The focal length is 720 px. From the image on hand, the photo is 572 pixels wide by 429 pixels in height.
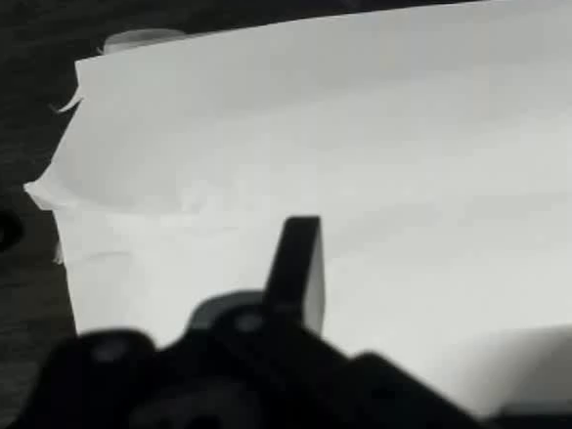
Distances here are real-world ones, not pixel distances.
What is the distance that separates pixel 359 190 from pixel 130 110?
0.482 feet

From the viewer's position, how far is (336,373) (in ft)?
0.310

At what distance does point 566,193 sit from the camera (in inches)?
14.53

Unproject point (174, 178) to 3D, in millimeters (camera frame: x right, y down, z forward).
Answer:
(-64, -21, 445)

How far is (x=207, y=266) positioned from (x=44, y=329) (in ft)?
3.586

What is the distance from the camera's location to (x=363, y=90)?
0.409 m

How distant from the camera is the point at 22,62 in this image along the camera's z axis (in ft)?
4.648

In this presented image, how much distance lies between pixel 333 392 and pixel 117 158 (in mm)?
380

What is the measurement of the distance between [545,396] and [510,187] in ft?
0.383

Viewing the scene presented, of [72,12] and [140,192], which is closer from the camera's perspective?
[140,192]

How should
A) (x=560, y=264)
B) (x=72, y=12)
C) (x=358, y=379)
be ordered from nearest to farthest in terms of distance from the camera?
(x=358, y=379) → (x=560, y=264) → (x=72, y=12)

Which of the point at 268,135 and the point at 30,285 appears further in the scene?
the point at 30,285

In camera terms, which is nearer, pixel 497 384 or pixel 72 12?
pixel 497 384

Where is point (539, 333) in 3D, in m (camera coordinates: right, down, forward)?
(0.137, 0.065, 0.373)

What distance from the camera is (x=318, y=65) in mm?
419

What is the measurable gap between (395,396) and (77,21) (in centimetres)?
139.3

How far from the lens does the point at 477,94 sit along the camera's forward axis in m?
0.386

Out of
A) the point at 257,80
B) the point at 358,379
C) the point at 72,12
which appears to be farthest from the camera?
the point at 72,12

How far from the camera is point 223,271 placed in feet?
1.409

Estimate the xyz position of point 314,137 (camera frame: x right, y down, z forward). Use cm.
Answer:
(1.7, -4.5, 42.0)

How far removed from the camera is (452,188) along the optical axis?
0.393 m

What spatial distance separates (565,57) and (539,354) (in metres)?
0.163

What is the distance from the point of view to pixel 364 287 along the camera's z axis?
0.405 meters
